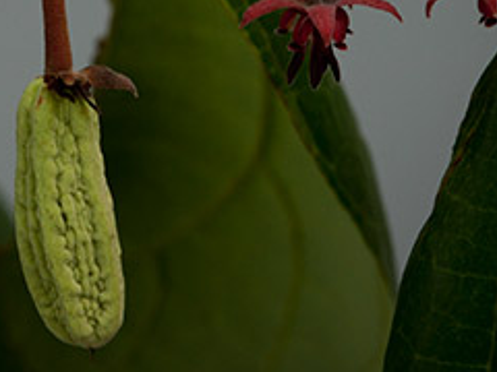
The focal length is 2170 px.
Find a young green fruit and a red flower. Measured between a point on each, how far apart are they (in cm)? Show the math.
Young green fruit: pixel (67, 220), depth ~ 31.1 cm
Red flower: pixel (315, 13), depth ~ 31.2 cm
Offset in the image plane ~ 4.6 cm
Depth offset = 31.2 - 31.1 = 0.1 cm
Distance = sqrt(offset in the image plane**2 + depth offset**2) = sqrt(4.6**2 + 0.1**2) = 4.6 cm
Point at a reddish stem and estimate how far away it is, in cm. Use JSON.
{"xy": [54, 13], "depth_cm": 30.9}
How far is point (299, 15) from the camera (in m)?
0.319
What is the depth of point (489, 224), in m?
0.336
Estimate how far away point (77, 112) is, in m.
0.312
